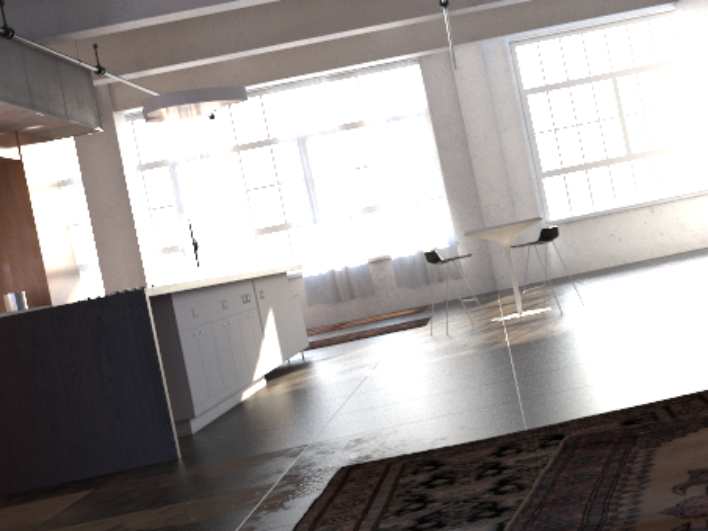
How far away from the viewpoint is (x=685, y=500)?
12.5 ft

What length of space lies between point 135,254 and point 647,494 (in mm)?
15446

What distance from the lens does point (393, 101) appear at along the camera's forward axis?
2148cm

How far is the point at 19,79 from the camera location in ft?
40.5

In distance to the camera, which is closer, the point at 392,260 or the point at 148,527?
the point at 148,527

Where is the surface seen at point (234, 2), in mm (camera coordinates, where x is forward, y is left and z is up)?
(13133, 1105, 2454)

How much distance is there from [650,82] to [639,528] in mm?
18556

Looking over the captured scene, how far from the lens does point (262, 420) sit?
9007 millimetres

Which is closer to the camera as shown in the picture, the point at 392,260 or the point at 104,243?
the point at 104,243

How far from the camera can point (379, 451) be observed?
6384 millimetres

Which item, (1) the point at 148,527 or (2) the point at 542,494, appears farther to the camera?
(1) the point at 148,527

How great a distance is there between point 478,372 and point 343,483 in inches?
142

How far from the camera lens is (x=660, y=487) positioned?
404 centimetres

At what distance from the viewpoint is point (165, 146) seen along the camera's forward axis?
2192 cm

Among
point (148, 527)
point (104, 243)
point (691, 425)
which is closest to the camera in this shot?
point (691, 425)

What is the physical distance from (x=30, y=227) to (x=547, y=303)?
546 cm

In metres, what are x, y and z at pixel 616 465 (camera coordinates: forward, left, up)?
(4.56, -0.87, -0.67)

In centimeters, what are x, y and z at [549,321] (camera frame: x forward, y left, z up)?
(1231, -174, -51)

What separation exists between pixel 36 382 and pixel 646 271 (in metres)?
11.1

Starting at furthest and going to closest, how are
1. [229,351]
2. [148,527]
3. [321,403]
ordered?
[229,351] > [321,403] > [148,527]

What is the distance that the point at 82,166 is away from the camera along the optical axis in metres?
19.0

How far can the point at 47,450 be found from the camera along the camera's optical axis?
7.95 m

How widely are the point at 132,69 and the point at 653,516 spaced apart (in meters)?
13.2
